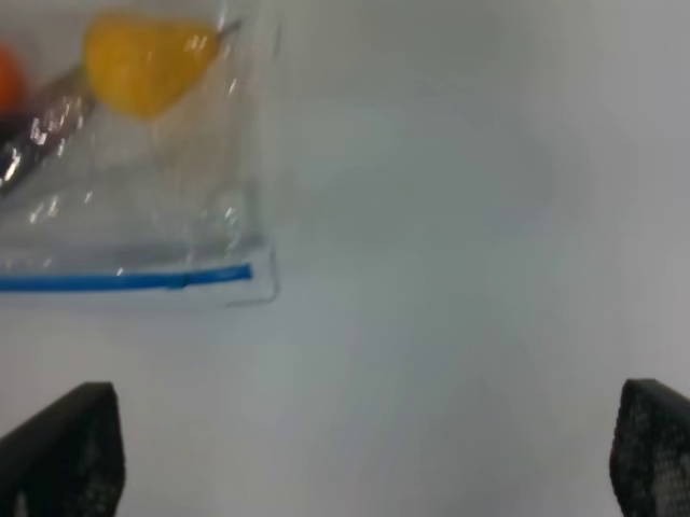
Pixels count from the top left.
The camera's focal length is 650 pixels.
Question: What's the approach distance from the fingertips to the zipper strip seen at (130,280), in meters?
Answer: That'd be 0.286 m.

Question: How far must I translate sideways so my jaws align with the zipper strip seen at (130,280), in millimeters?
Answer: My estimate is 140 mm to the left.

